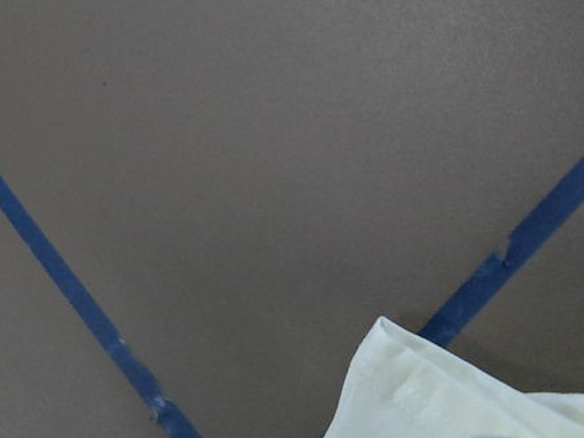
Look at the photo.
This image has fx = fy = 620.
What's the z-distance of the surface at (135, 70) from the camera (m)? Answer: 0.287 meters
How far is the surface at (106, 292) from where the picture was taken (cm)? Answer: 27.2 centimeters
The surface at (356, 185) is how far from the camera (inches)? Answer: 9.1 inches
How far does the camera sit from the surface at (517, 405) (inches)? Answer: 7.1 inches
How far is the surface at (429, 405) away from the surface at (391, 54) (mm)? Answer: 128 millimeters
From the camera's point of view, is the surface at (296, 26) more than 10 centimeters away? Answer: yes
